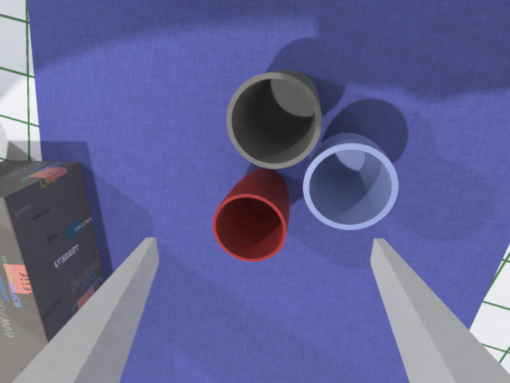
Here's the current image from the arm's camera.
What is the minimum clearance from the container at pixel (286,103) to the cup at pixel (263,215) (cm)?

2.0

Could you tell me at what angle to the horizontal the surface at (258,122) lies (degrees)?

87

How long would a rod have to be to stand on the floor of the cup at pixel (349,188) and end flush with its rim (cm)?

6.5

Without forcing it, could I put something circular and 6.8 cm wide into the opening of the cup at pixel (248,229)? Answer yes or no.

No

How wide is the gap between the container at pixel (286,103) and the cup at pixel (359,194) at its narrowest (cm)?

0.5

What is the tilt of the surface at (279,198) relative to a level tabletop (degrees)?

88

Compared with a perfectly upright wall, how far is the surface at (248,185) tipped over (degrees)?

2

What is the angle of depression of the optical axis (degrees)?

66

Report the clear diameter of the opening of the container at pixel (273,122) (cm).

4.8

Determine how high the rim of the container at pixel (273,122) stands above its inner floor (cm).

6.8

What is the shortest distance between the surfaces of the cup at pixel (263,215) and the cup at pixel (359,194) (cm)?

1.7

